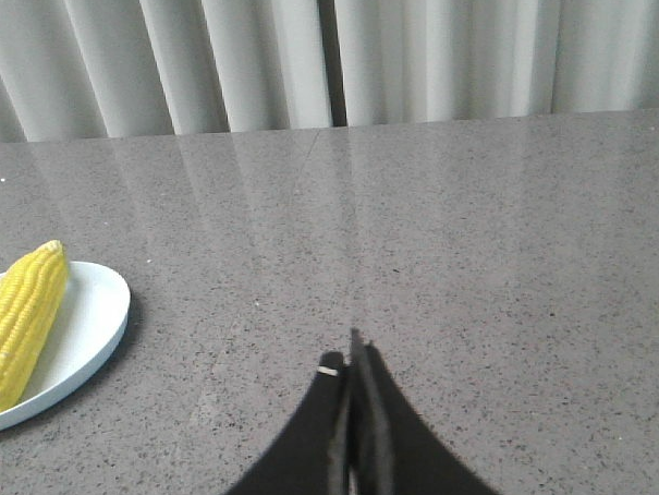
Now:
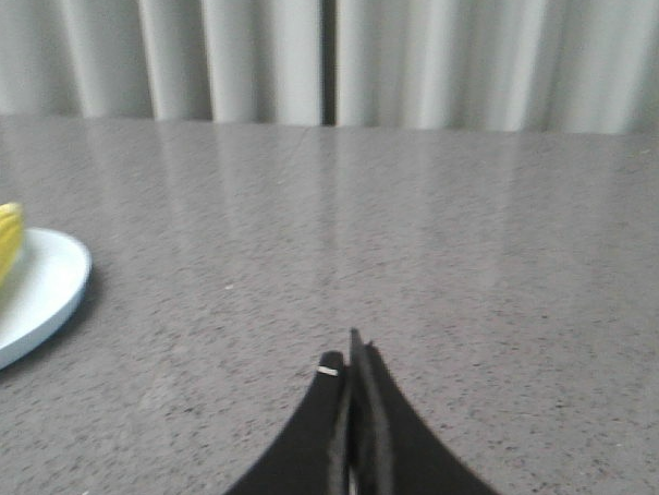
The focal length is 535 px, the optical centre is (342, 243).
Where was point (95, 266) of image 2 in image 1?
[135, 292]
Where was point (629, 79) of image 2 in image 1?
[634, 56]
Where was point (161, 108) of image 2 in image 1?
[177, 122]
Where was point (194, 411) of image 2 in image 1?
[237, 425]
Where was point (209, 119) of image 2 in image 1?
[224, 130]
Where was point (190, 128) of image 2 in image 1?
[206, 141]
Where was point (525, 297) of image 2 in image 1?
[534, 294]
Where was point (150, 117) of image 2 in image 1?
[169, 133]
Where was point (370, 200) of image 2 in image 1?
[384, 203]
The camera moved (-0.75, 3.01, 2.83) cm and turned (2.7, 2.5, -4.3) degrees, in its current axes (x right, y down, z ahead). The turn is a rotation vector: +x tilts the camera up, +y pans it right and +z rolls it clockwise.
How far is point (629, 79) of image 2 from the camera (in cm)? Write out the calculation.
Same point in image 1: (634, 56)
Lens distortion: small
With the camera's turn undone = (634, 56) rotated by (-2.7, -2.5, 4.3) degrees = (612, 108)
Disparity in y = 108 - 79 = 29 px
Pixels from centre = 108 - 243 = -135 px
Depth = (focal length · move down - pixels from centre · move ahead) / disparity = (535 · 3.01 - (-135) · 2.83) / 29 = (1610.35 - (-382.05)) / 29 = 1992.4 / 29 = 68.7 cm
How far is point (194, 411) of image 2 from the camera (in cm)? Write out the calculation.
Same point in image 1: (237, 425)
Lens distortion: small
With the camera's turn undone = (237, 425) rotated by (-2.7, -2.5, 4.3) degrees = (196, 446)
Disparity in y = 446 - 411 = 35 px
Pixels from centre = 446 - 243 = 203 px
Depth = (focal length · move down - pixels from centre · move ahead) / disparity = (535 · 3.01 - 203 · 2.83) / 35 = (1610.35 - 574.49) / 35 = 1035.86 / 35 = 29.6 cm
